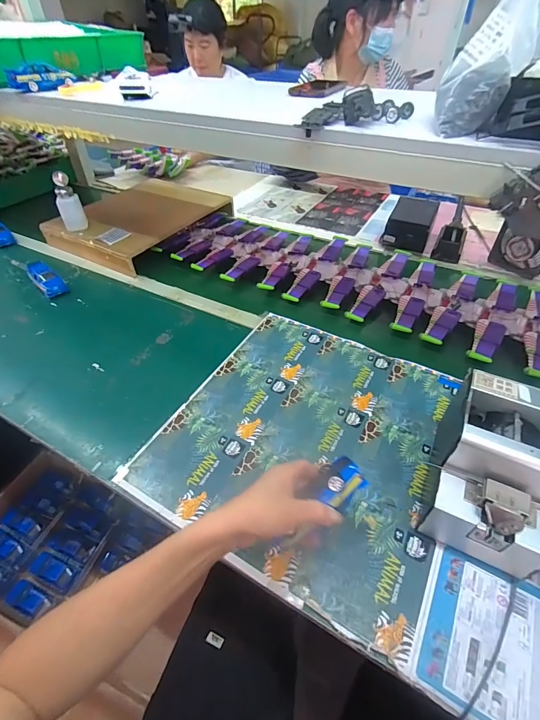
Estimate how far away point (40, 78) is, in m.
0.710
